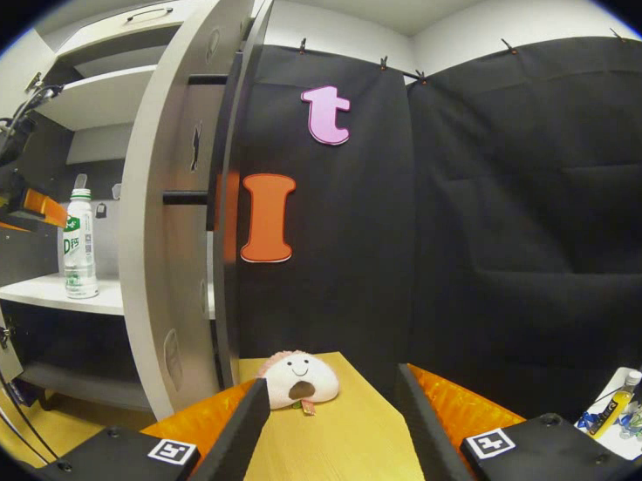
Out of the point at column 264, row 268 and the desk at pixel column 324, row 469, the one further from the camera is the point at column 264, row 268.
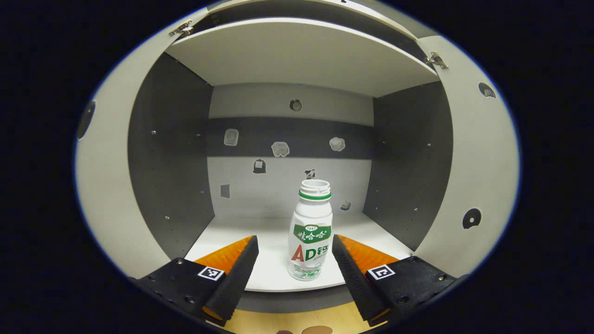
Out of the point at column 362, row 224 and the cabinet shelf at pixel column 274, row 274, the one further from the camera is the point at column 362, row 224.
